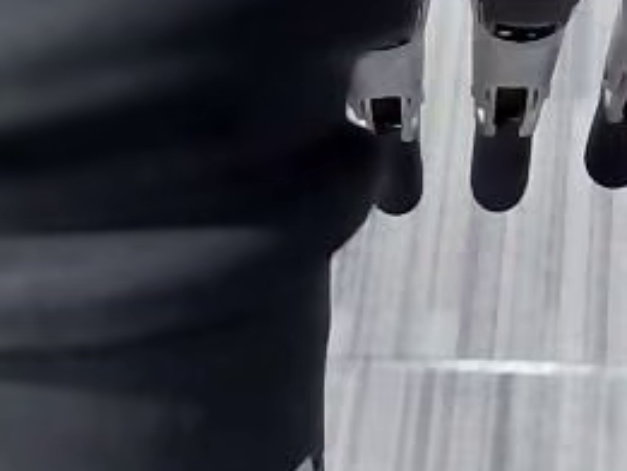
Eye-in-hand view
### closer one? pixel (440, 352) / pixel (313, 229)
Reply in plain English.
Comparing how far pixel (440, 352) and pixel (313, 229) are from the camera, the nearer is pixel (313, 229).

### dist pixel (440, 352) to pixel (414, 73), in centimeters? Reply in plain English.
In the real scene, pixel (440, 352) and pixel (414, 73) are separated by 55.0 centimetres, point to point.

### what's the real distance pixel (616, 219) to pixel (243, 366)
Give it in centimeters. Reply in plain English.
The direct distance between pixel (616, 219) and pixel (243, 366) works out to 68.6 centimetres.

